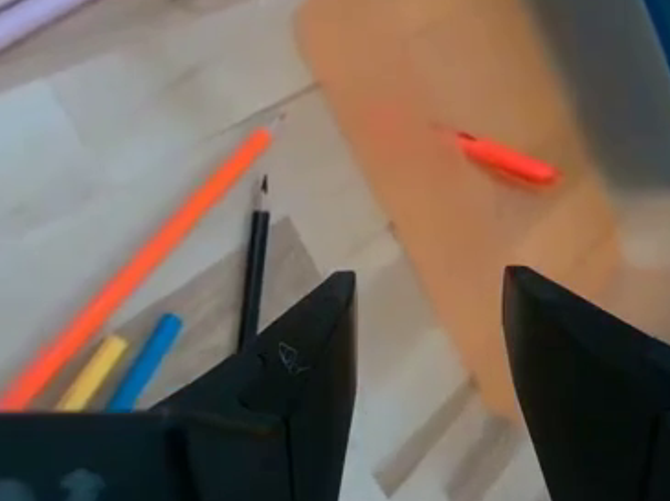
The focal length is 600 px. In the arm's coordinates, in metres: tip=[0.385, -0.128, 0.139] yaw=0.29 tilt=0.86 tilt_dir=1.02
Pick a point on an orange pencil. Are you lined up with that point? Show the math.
Orange pencil: pixel (120, 287)
Spot straight below the gripper: (150, 297)
Gap right in the image: about -0.011 m
Gap up in the image: about 0.003 m
Image right, in the arm's axes = (cos(yaw), sin(yaw)) = (cos(0.29), sin(0.29)) = (0.958, 0.286)
Image up, in the arm's axes = (-sin(yaw), cos(yaw)) = (-0.286, 0.958)
Move = gap right * image right + gap up * image up = -0.011 * (0.958, 0.286) + 0.003 * (-0.286, 0.958) = (-0.011, 0.000) m
New position = tip + move = (0.385, -0.128) + (-0.011, 0.000) = (0.374, -0.128) m
Length of the move = sqrt((-0.011)^2 + 0.000^2) = 0.011 m
Lined up (within 0.02 m)? 0.011 < 0.02, so yes
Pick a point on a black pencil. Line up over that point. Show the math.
Black pencil: pixel (259, 233)
Spot straight below the gripper: (150, 297)
Gap right in the image: about 0.041 m
Gap up in the image: about 0.025 m
Image right, in the arm's axes = (cos(yaw), sin(yaw)) = (cos(0.29), sin(0.29)) = (0.958, 0.286)
Image up, in the arm's axes = (-sin(yaw), cos(yaw)) = (-0.286, 0.958)
Move = gap right * image right + gap up * image up = 0.041 * (0.958, 0.286) + 0.025 * (-0.286, 0.958) = (0.032, 0.036) m
New position = tip + move = (0.385, -0.128) + (0.032, 0.036) = (0.417, -0.092) m
Length of the move = sqrt(0.032^2 + 0.036^2) = 0.048 m
Lined up to begin with (within 0.02 m)? 0.048 >= 0.02, so no
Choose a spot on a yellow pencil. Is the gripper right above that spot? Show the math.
Yellow pencil: pixel (107, 353)
Spot straight below the gripper: (150, 297)
Gap right in the image: about -0.014 m
Gap up in the image: about -0.019 m
Image right, in the arm's axes = (cos(yaw), sin(yaw)) = (cos(0.29), sin(0.29)) = (0.958, 0.286)
Image up, in the arm's axes = (-sin(yaw), cos(yaw)) = (-0.286, 0.958)
Move = gap right * image right + gap up * image up = -0.014 * (0.958, 0.286) + (-0.019) * (-0.286, 0.958) = (-0.008, -0.022) m
New position = tip + move = (0.385, -0.128) + (-0.008, -0.022) = (0.377, -0.150) m
Length of the move = sqrt((-0.008)^2 + (-0.022)^2) = 0.023 m
Lined up (within 0.02 m)? 0.023 >= 0.02, so no
